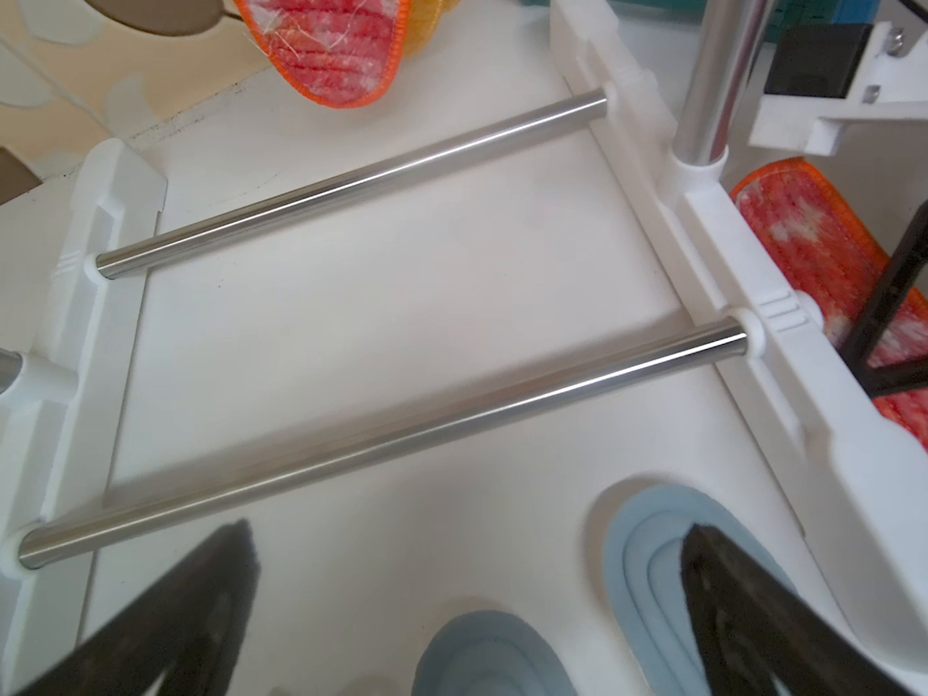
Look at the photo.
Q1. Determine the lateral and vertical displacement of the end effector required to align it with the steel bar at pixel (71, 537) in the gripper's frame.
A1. left: 18.5 centimeters; down: 9.7 centimeters

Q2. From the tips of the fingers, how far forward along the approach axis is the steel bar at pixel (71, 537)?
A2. approx. 7.3 centimeters

